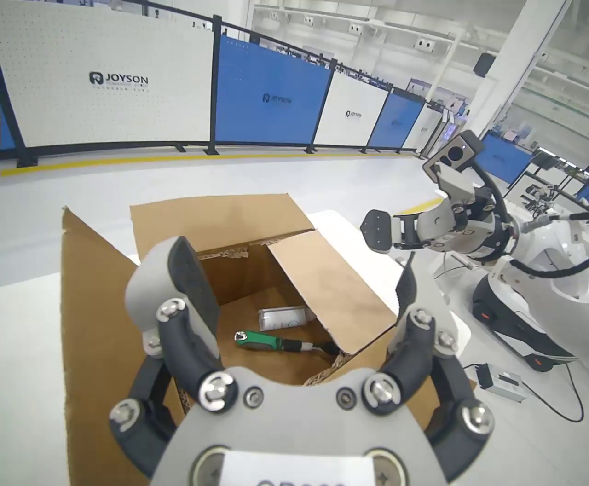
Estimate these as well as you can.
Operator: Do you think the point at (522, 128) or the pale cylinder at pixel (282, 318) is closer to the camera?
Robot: the pale cylinder at pixel (282, 318)
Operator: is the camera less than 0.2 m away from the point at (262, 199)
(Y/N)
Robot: N
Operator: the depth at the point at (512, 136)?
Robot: 4.96 m
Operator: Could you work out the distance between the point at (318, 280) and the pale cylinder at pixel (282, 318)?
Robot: 0.12 m
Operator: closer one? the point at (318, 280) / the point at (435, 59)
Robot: the point at (318, 280)
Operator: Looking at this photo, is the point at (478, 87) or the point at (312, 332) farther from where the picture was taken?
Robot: the point at (478, 87)
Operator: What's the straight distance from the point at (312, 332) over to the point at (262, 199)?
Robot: 0.29 m
